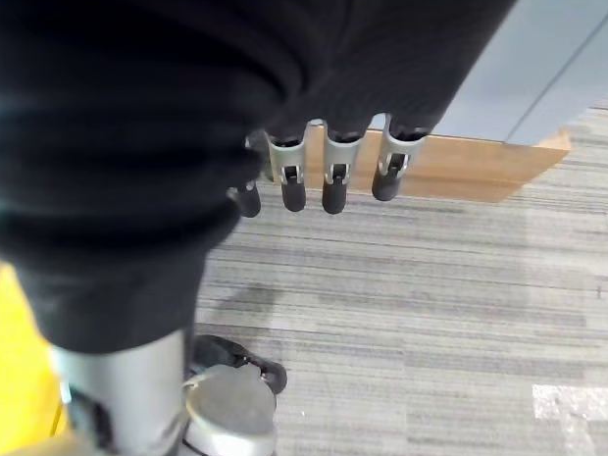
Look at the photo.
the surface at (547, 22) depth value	34.7cm
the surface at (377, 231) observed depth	64.6cm
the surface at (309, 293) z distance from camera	58.0cm
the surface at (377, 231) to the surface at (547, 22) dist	39.3cm
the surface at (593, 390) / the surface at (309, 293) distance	53.7cm
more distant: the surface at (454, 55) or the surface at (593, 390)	The surface at (593, 390)
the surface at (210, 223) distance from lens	6.4cm
